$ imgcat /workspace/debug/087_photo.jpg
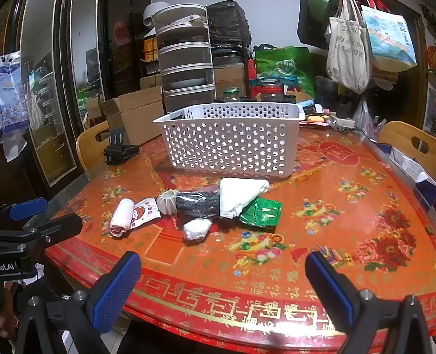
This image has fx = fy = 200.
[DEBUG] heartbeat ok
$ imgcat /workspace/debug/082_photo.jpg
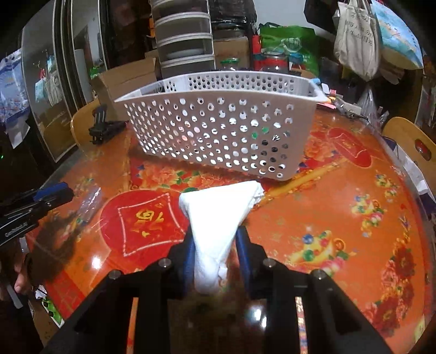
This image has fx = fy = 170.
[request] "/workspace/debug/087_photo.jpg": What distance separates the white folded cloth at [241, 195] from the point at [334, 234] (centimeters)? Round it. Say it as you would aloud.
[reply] fifteen centimetres
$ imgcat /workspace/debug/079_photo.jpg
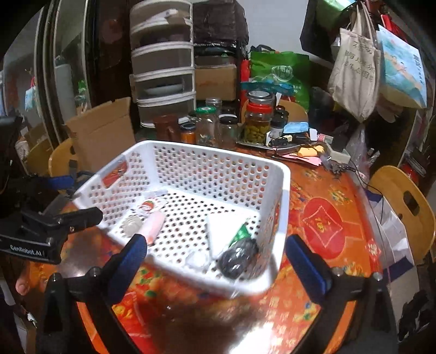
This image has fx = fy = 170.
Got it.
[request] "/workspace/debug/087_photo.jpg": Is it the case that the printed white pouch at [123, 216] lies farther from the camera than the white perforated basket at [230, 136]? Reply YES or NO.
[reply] NO
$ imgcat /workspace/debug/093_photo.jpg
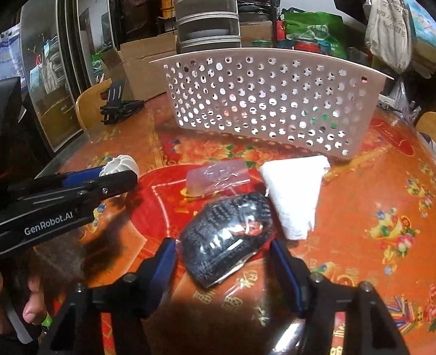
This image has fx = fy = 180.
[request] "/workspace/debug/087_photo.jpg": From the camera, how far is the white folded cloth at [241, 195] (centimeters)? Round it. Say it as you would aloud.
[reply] twenty-seven centimetres
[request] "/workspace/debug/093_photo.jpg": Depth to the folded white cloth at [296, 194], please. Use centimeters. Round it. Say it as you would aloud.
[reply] thirteen centimetres
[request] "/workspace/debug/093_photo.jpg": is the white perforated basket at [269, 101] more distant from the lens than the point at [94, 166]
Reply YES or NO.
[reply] NO
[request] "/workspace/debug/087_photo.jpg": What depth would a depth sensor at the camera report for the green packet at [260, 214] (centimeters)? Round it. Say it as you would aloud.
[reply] twenty-seven centimetres
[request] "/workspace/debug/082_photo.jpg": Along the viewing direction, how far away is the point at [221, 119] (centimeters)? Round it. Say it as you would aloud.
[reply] seventeen centimetres
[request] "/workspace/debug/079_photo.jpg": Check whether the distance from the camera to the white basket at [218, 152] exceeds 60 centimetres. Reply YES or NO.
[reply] NO
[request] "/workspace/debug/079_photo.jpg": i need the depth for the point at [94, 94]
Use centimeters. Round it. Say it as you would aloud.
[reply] sixty-eight centimetres
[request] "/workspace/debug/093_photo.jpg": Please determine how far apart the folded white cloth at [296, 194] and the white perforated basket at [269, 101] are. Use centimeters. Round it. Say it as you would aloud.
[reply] eleven centimetres
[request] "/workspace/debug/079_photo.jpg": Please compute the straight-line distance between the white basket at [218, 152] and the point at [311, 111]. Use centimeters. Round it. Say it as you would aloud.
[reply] ninety-two centimetres
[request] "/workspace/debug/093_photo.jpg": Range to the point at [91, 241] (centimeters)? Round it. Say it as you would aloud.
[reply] fifteen centimetres
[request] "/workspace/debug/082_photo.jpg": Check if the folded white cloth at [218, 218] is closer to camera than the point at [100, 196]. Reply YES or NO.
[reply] YES
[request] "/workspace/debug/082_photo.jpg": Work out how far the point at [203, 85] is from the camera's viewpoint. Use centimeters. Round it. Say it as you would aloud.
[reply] thirty-four centimetres
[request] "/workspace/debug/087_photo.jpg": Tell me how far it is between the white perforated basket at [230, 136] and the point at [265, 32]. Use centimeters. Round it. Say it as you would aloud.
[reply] one hundred forty-four centimetres
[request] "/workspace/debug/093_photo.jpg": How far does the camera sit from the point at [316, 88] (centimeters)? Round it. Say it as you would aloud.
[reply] fifteen centimetres
